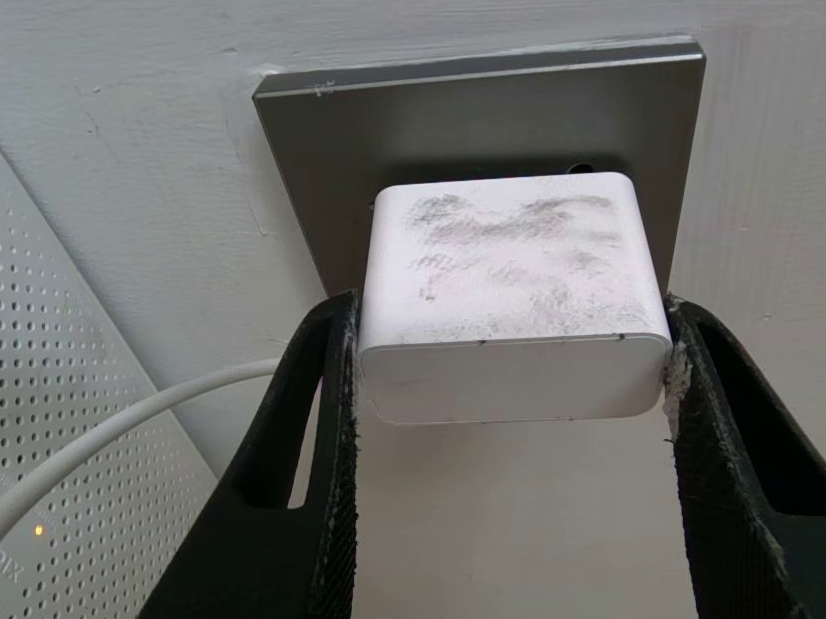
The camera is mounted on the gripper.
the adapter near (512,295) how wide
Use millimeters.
The true width of the adapter near (512,295) is 55 millimeters.
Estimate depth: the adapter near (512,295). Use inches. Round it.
Measured from the camera, the adapter near (512,295) is 5 inches away.
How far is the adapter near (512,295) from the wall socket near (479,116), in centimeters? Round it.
From the adapter near (512,295) to the wall socket near (479,116) it is 4 centimeters.
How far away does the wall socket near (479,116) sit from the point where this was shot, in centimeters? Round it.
The depth of the wall socket near (479,116) is 13 centimeters.
